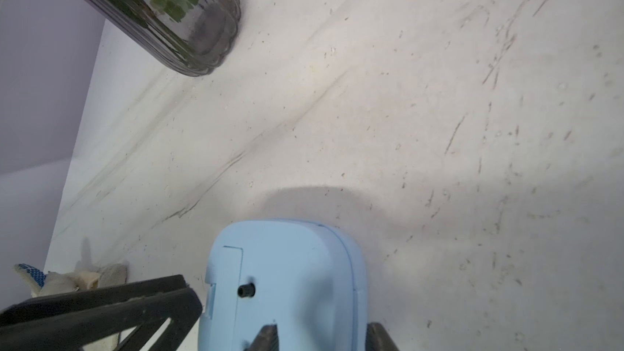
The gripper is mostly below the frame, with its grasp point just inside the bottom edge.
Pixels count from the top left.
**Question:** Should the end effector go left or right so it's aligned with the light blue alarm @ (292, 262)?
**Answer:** left

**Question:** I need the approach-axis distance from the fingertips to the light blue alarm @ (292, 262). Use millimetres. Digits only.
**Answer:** 29

